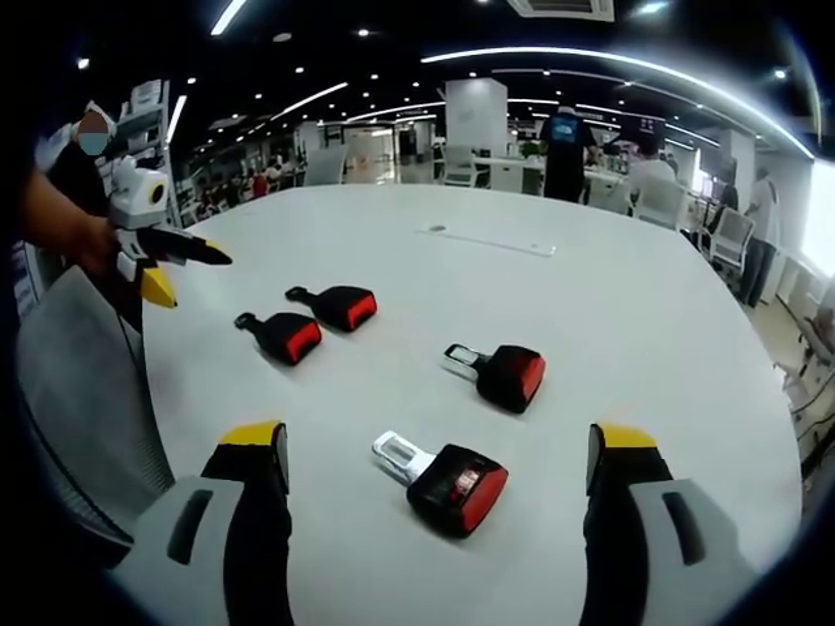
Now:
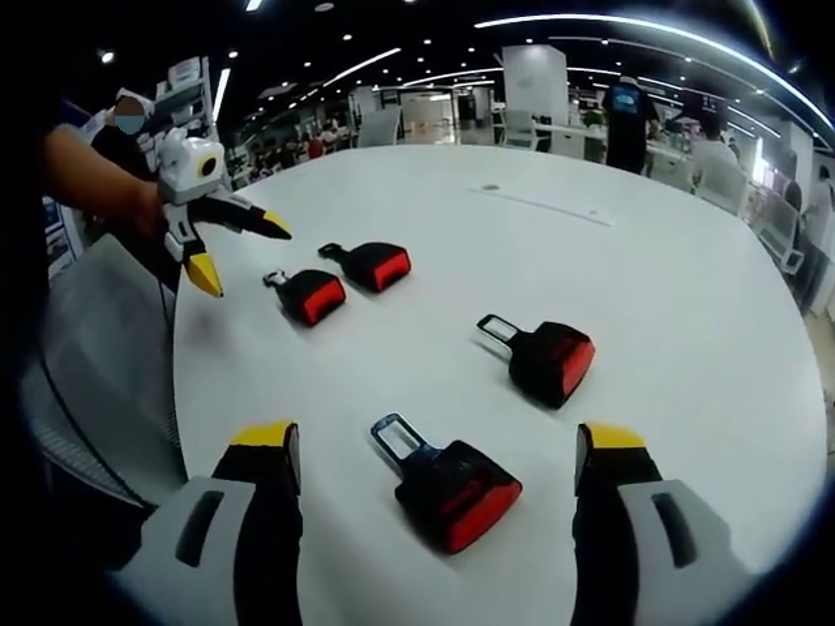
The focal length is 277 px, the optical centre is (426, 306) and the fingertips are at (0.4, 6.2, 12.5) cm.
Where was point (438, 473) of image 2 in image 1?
[438, 471]
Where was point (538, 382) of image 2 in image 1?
[502, 394]
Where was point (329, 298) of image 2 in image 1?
[308, 338]
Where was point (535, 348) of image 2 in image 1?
[496, 368]
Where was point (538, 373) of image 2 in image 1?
[501, 387]
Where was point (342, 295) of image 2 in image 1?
[318, 335]
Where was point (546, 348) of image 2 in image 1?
[505, 367]
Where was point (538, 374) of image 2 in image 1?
[501, 388]
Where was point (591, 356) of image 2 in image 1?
[543, 368]
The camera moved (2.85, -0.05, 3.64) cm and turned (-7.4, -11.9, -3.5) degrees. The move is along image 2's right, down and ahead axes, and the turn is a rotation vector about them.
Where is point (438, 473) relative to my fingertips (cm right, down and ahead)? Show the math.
In image 1: (438, 471)
Lens distortion: large, but it has little effect on this depth
Without the rotation = (438, 471) rotated by (7.4, 11.9, 3.5) degrees = (485, 431)
Disparity in x = 485 − 438 = 47 px
Pixels from centre = 485 − 426 = 59 px
Depth = (focal length × move right − pixels from centre × move ahead) ÷ disparity = (277 × 2.85 − 59 × 3.64) ÷ 47 = (789.45 − 214.76) ÷ 47 = 574.69 ÷ 47 = 12.2 cm
Right of the camera ≈ 0.6 cm
Down from the camera ≈ 8.5 cm
From the fingertips = (right, down, depth) − fingertips = (0.6, 8.5, 12.2) − (0.4, 6.2, 12.5) = (0.2, 2.3, -0.3) cm
Between the fingers? no
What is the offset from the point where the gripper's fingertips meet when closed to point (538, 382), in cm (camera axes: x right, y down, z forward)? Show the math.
In image 1: (502, 394)
Lens distortion: too large to triangulate
Depth ≈ 16.3 cm
Right of the camera ≈ 7.2 cm
Down from the camera ≈ 4.9 cm
From the fingertips = (right, down, depth) − fingertips = (7.2, 4.9, 16.3) − (0.4, 6.2, 12.5) = (6.8, -1.3, 3.8) cm
Between the fingers? no
